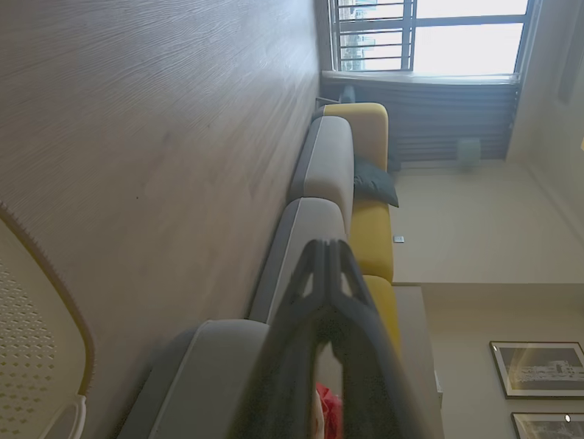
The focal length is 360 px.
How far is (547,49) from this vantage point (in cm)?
338.2

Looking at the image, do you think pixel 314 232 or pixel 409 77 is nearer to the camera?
pixel 314 232

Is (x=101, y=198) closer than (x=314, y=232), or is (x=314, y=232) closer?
(x=101, y=198)

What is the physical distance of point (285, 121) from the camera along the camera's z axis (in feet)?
6.974

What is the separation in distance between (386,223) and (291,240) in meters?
1.173

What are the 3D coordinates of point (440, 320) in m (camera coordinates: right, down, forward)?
(1.216, 0.834, 2.867)

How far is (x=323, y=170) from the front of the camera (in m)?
2.216

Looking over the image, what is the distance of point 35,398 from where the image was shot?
1.512 feet

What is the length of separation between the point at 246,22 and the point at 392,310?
1670 millimetres

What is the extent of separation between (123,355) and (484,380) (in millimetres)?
2533

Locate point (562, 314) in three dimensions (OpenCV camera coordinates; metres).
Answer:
(2.264, 0.810, 2.779)

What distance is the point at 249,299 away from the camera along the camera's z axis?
152.7cm

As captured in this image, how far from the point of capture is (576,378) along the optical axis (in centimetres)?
234.2

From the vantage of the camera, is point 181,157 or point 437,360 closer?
point 181,157

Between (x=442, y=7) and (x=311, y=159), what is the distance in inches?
105.96

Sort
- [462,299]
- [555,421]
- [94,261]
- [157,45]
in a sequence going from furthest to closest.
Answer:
[462,299] > [555,421] > [157,45] > [94,261]

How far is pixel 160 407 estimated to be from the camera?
2.287 ft

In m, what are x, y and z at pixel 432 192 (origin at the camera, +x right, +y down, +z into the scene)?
(1.473, -0.279, 3.648)

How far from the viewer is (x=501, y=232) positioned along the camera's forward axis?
309.8 cm

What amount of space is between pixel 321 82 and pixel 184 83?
2.868 meters

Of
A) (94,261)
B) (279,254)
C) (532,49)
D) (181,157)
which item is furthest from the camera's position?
(532,49)

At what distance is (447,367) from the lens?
254.2 cm

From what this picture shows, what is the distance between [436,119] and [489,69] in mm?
1005
